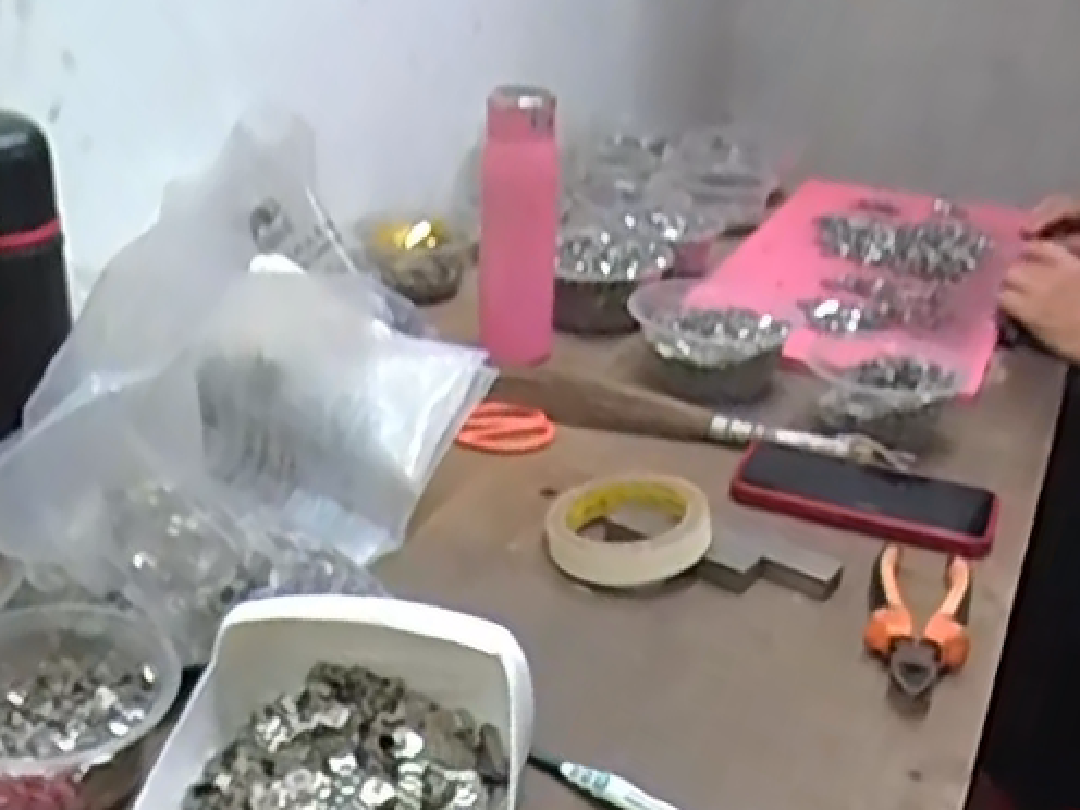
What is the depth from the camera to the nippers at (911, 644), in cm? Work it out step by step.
Opposite edges: (897, 544), (897, 691)
Actual size across the view ≈ 8.3 cm
Size in pixels = 691 - 544 = 147 px
Focal length ≈ 1250 px
Distance from the camera = focal length · actual size / size in pixels = 1250 · 8.3 / 147 = 70.6 cm
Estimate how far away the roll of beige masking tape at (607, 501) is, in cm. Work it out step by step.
Opposite edges: (544, 530), (712, 530)
Actual size across the view ≈ 10.3 cm
Size in pixels = 712 - 544 = 168 px
Distance from the camera = focal length · actual size / size in pixels = 1250 · 10.3 / 168 = 76.6 cm
